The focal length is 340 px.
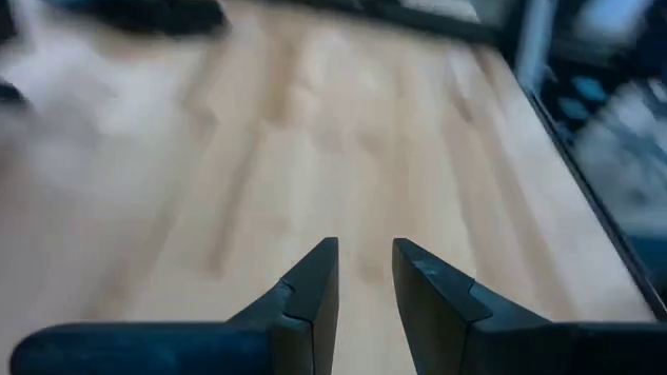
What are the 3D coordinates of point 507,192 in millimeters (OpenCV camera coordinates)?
(161, 4, 313)

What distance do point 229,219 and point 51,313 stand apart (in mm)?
107

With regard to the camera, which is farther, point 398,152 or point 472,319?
point 398,152

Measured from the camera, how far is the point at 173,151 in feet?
0.894

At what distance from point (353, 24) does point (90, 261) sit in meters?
0.444

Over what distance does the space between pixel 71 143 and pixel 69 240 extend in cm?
9.1

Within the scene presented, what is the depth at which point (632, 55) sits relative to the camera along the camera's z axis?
55.1 centimetres

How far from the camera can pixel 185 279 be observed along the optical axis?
20.5 centimetres

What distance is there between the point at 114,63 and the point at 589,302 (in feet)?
1.514

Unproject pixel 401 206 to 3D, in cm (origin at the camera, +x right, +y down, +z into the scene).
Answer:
(5.6, 1.6, 27.7)

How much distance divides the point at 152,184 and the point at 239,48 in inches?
8.62

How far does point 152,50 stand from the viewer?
36.2cm

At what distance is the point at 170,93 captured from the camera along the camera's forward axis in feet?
1.051

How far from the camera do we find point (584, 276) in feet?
0.862

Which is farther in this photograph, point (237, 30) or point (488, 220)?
point (237, 30)

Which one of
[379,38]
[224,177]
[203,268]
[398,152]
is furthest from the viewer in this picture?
[379,38]

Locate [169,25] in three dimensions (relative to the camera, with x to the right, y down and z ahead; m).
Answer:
(-0.179, -0.176, 0.373)

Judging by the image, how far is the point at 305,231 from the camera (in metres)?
0.245

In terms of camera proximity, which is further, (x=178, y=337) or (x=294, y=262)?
(x=294, y=262)

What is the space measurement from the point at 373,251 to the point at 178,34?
324 mm

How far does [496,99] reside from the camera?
1.414 feet

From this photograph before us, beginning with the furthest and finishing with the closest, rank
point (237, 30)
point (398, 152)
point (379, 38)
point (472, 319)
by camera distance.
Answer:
point (379, 38) → point (237, 30) → point (398, 152) → point (472, 319)

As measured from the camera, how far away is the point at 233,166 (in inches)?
10.75
